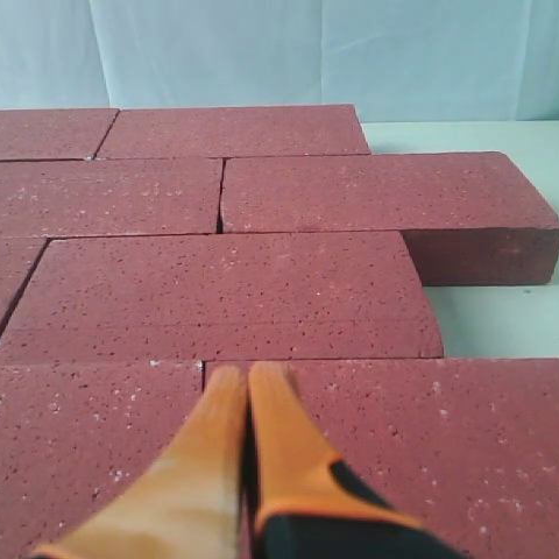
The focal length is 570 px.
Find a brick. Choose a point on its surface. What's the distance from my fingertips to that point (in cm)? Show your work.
Where the fingertips would meet: at (251, 409), depth ≈ 12.0 cm
Brick: at (476, 224), depth ≈ 39.5 cm
Ahead = object depth - fingertip depth = 39.5 - 12.0 = 27.5 cm
Right of the fingertips ≈ 15.4 cm
Down from the fingertips ≈ -5.4 cm
Distance = √(ahead² + right² + down²) = √(27.5² + 15.4² + (-5.4)²) = 32.0 cm
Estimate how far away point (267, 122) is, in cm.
55.0
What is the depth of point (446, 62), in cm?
64.7
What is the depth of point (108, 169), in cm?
47.5
